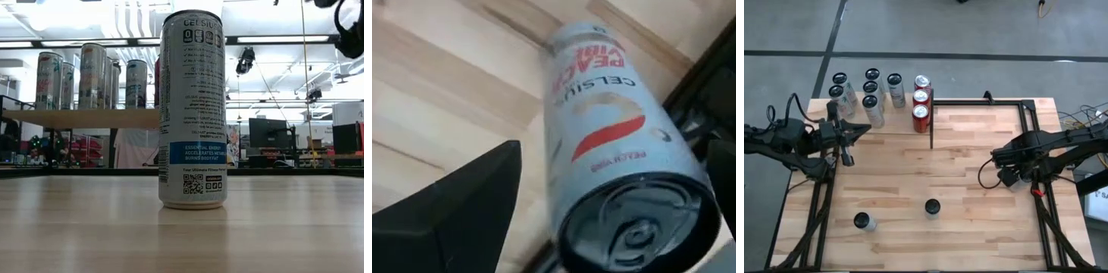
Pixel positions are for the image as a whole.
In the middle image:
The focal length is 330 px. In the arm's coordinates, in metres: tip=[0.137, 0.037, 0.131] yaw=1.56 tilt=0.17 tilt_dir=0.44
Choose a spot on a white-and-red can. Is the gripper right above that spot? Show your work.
White-and-red can: at (617, 164)
Where the gripper would land: (622, 156)
Gap right in the image: about -0.003 m
Gap up in the image: about 0.003 m
Image right, in the arm's axes = (cos(yaw), sin(yaw)) = (cos(1.56), sin(1.56)) = (0.011, 1.000)
Image up, in the arm's axes = (-sin(yaw), cos(yaw)) = (-1.000, 0.011)
Move = gap right * image right + gap up * image up = -0.003 * (0.011, 1.000) + 0.003 * (-1.000, 0.011) = (-0.003, -0.003) m
New position = tip + move = (0.137, 0.037) + (-0.003, -0.003) = (0.134, 0.034) m
Length of the move = sqrt((-0.003)^2 + (-0.003)^2) = 0.004 m
Lined up (within 0.02 m)? 0.004 < 0.02, so yes
